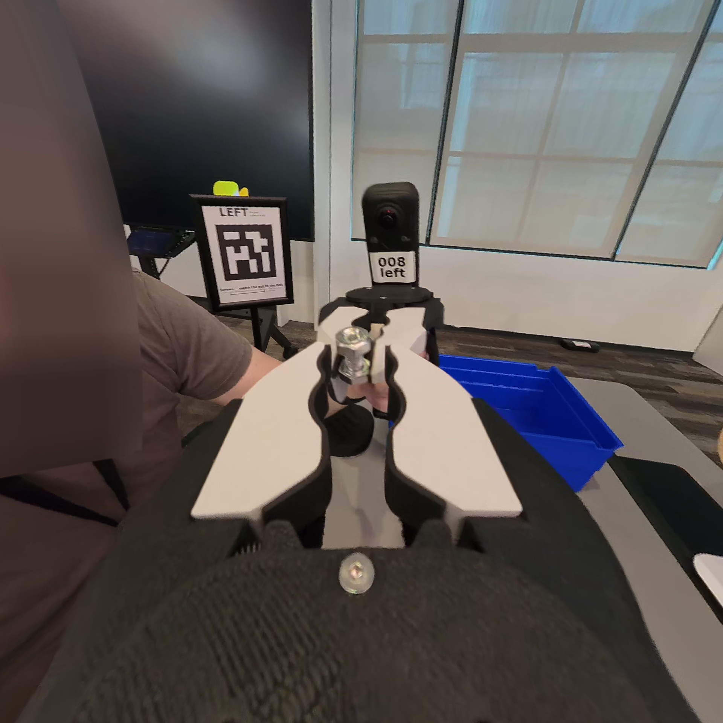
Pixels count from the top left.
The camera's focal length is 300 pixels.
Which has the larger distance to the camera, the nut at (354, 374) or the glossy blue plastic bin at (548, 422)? glossy blue plastic bin
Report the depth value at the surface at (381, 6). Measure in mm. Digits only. 2135
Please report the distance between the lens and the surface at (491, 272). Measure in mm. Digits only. 2713
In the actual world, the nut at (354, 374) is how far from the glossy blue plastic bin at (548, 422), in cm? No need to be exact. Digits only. 52
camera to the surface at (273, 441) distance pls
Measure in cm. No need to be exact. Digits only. 8
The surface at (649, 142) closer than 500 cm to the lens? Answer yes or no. yes
